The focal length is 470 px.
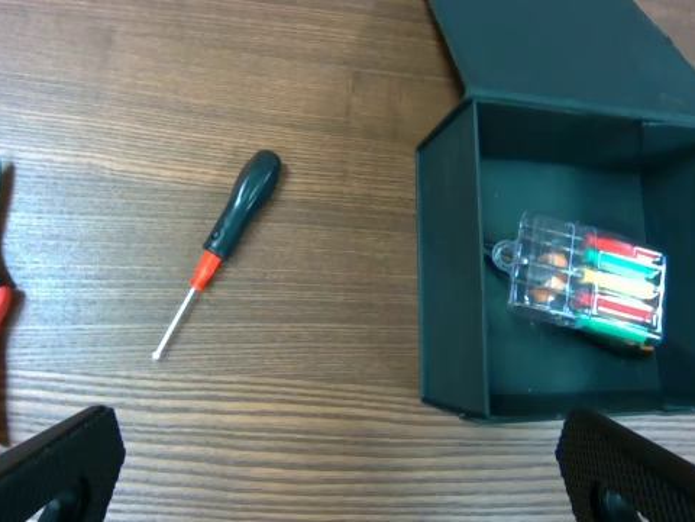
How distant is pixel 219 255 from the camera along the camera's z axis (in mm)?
286

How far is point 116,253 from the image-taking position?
11.25 inches

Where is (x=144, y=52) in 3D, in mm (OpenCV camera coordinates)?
(-135, -137, 308)

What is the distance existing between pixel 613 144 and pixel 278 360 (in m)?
0.273

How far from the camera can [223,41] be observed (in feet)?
1.056

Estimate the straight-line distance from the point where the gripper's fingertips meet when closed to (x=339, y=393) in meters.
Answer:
0.215

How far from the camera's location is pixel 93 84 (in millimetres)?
297

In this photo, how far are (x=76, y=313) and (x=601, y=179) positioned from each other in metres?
0.389

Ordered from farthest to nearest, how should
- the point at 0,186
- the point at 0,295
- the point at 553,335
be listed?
the point at 553,335 > the point at 0,186 > the point at 0,295

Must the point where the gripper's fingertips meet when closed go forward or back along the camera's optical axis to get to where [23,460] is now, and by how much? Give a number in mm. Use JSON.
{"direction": "back", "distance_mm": 27}

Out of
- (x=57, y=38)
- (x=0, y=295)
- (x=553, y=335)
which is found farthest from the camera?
(x=553, y=335)

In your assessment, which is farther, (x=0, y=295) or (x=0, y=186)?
(x=0, y=186)

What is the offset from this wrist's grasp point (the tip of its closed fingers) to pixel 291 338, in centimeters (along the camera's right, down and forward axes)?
(-3.4, 1.6, 20.7)

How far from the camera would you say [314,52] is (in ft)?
1.102

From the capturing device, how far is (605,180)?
375 mm

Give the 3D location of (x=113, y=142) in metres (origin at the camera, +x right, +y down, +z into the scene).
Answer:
(-0.148, -0.075, 0.295)

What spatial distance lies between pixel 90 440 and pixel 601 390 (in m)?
0.358

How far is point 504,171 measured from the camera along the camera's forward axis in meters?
0.355

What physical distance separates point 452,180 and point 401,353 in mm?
118

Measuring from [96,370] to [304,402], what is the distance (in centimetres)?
12.6

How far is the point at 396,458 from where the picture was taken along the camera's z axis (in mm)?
306

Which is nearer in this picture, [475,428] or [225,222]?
[225,222]

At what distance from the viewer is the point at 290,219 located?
31.4 centimetres

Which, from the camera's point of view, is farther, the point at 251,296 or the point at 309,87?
the point at 309,87

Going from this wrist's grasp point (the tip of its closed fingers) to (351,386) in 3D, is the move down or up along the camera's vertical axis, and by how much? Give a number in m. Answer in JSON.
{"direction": "down", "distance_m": 0.048}

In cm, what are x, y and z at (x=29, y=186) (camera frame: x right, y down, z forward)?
(-19.2, -4.5, 28.0)

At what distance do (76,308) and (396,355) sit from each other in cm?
20.1
